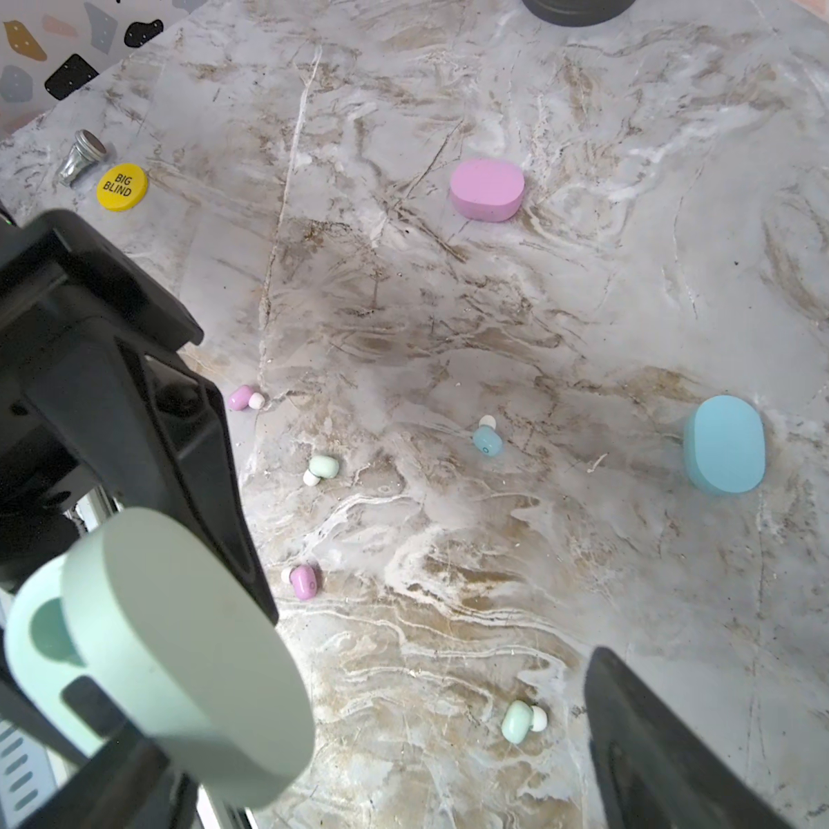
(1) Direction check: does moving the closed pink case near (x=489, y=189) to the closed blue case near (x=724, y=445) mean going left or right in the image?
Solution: right
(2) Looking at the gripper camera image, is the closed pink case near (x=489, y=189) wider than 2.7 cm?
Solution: yes
